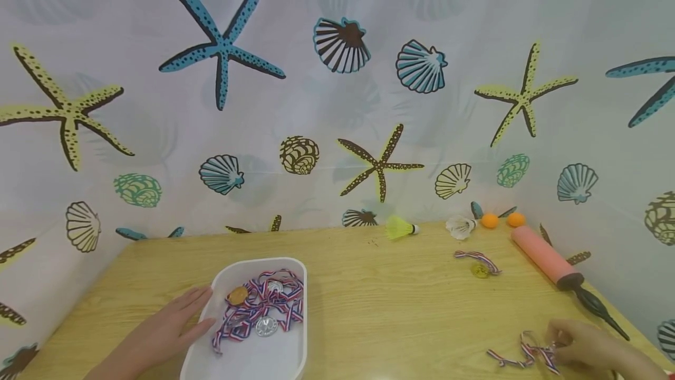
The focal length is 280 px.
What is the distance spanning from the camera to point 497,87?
558 millimetres

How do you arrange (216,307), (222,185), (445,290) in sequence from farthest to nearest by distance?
1. (222,185)
2. (445,290)
3. (216,307)

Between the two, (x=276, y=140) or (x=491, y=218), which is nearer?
(x=276, y=140)

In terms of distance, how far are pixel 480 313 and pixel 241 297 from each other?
441 mm

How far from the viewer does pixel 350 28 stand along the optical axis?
465 millimetres

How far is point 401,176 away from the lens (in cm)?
65.3

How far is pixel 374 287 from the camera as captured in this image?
21.87 inches

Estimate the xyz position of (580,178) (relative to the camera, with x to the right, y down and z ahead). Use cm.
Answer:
(45.5, -2.3, 57.1)

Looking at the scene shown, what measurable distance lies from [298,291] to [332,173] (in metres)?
0.281

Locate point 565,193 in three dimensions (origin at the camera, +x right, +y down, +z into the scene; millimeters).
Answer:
(460, 13, 617)

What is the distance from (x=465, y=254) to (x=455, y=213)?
0.457ft

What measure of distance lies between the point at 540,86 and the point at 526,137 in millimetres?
121

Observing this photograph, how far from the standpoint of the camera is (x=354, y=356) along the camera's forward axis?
442mm

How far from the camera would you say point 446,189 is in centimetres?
69.2

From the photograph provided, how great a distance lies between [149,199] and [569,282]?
890 mm

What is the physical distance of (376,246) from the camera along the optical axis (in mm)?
662

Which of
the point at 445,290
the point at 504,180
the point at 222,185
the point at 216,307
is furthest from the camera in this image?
the point at 504,180

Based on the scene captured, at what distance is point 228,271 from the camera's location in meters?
0.516

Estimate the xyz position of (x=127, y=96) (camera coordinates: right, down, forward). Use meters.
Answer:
(-0.402, -0.178, 0.491)

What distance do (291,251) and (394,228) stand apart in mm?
248

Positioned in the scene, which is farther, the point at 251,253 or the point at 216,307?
the point at 251,253

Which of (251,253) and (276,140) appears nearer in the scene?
(276,140)

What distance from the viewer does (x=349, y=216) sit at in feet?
2.303
